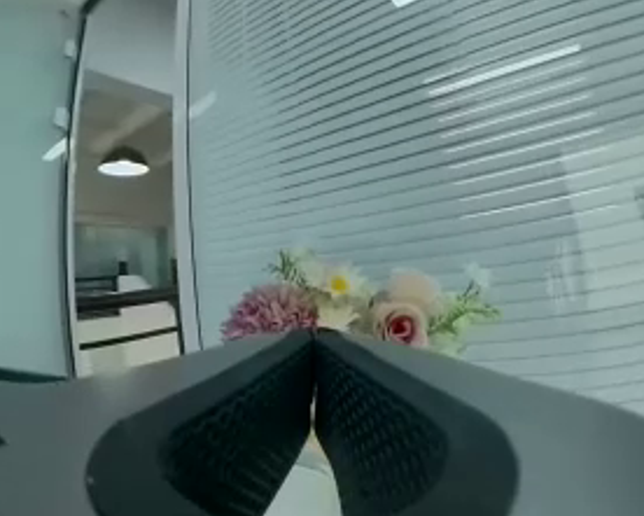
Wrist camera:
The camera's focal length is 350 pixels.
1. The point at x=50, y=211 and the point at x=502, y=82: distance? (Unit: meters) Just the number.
1.547
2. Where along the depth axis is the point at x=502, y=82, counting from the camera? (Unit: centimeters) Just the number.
36.7
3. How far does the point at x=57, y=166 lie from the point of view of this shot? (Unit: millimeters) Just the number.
1205
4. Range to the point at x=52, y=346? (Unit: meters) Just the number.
1.211
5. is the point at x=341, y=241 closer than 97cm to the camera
yes
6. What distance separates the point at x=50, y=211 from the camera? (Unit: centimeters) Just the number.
119.7
